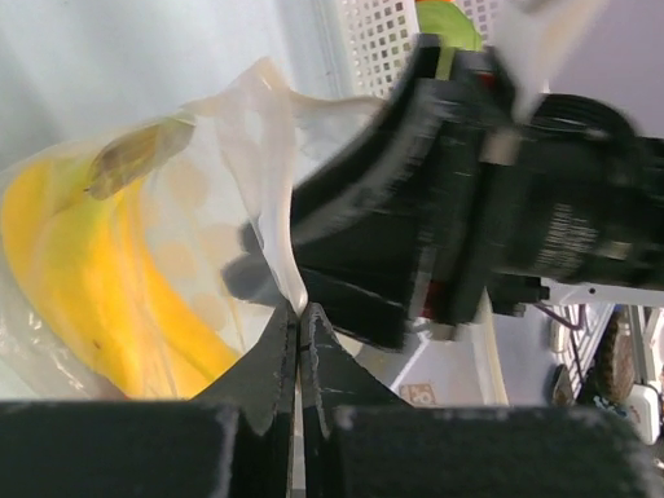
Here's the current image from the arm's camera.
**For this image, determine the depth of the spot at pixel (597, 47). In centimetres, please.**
64.6 cm.

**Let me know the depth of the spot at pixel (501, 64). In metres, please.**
0.173 m.

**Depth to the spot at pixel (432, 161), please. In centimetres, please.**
15.9 cm.

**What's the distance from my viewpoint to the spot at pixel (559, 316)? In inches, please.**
36.3 in.

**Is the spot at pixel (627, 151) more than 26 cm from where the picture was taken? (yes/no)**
No.

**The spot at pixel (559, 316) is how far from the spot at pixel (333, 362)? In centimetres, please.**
92.5 cm.

